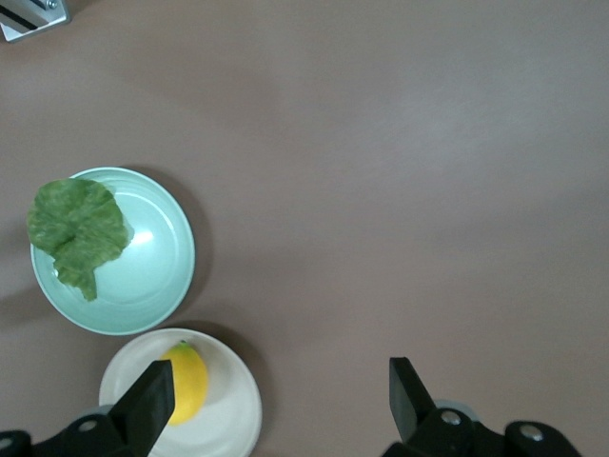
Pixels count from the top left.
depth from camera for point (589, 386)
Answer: Roughly 416 mm from the viewpoint.
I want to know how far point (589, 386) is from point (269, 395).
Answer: Approximately 369 mm.
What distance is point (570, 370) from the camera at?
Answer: Its depth is about 416 mm.
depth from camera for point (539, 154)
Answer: Looks like 399 mm.
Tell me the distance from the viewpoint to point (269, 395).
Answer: Roughly 445 mm.
